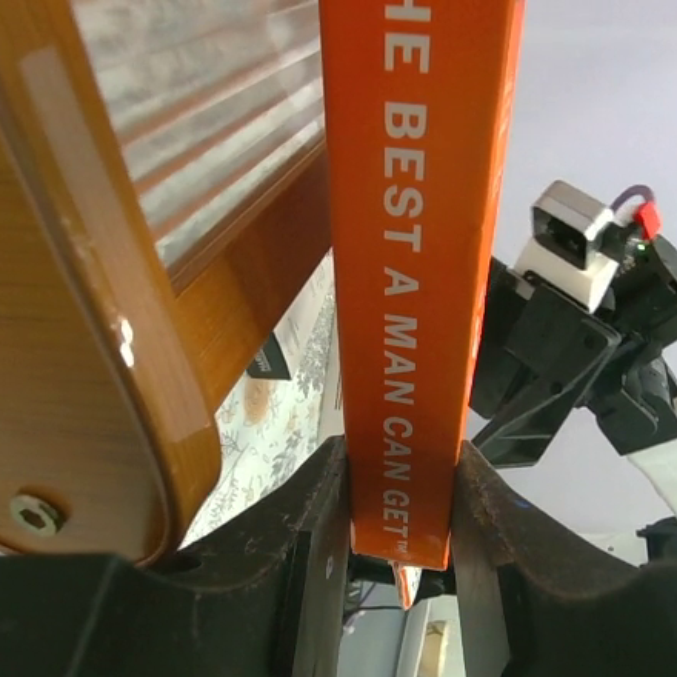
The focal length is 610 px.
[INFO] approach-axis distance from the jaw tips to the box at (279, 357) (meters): 0.201
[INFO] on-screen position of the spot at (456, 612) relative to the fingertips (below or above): below
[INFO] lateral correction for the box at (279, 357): left
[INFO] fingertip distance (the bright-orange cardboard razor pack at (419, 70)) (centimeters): 9.3
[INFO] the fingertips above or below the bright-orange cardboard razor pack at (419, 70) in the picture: below
